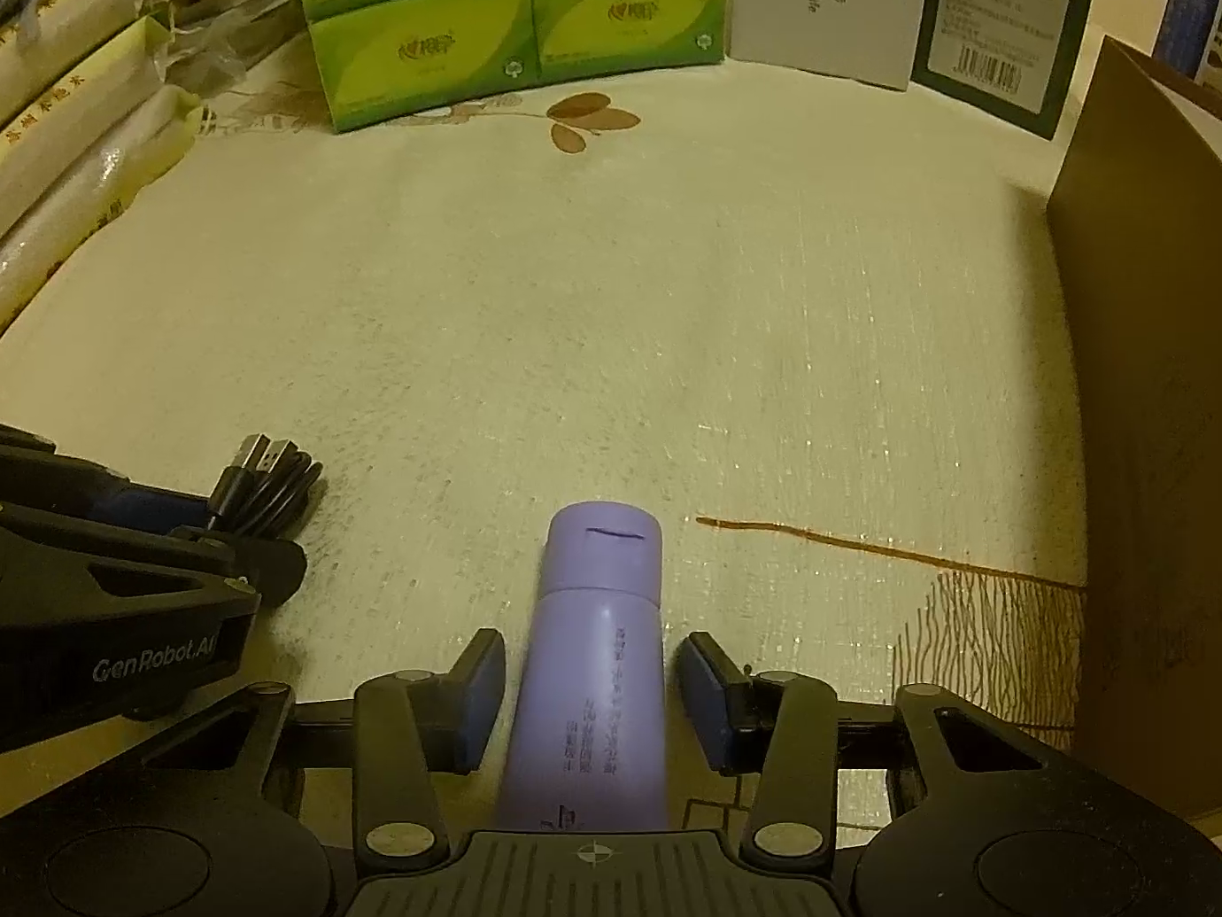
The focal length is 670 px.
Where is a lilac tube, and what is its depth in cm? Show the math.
Position in the image: (600, 586)
Endpoints: (524, 667), (663, 667)
Apparent span = 663 - 524 = 139 px
Real span ≈ 2.7 cm
Depth = focal length · real span / apparent span = 670 · 2.7 / 139 = 13.0 cm
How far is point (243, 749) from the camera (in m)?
0.068
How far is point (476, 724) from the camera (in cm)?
10.2
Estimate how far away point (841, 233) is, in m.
0.265
